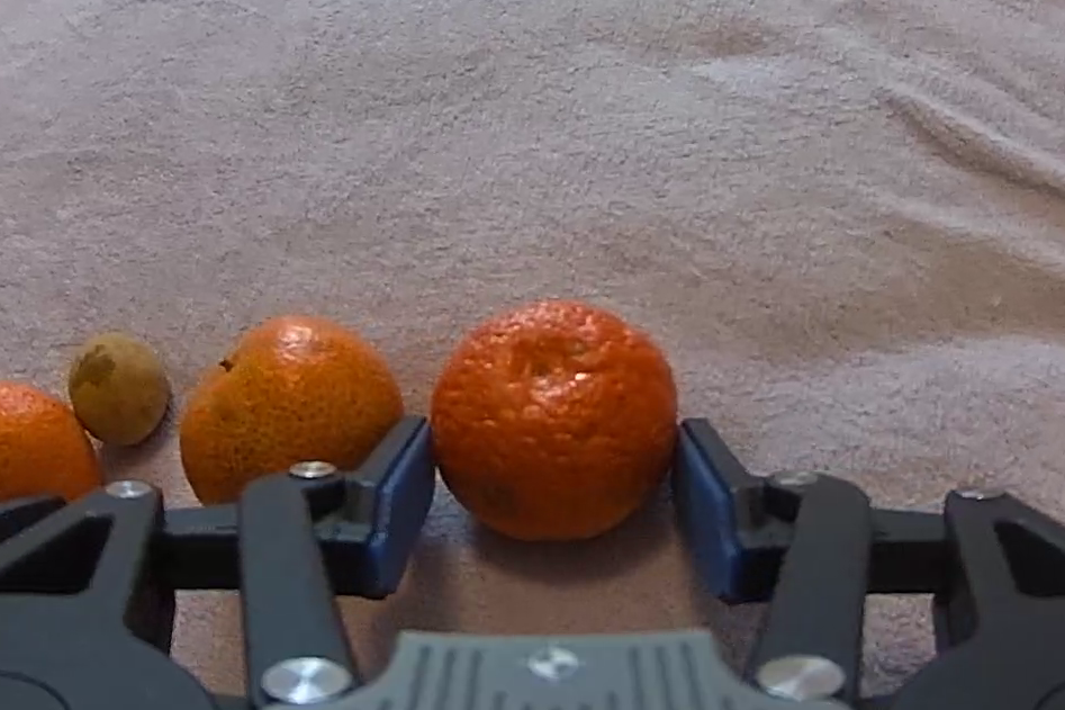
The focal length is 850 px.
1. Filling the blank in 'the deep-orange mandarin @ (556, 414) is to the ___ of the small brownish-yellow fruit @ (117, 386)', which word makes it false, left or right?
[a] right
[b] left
[b] left
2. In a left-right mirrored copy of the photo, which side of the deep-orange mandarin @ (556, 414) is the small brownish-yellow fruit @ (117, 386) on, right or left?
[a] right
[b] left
[a] right
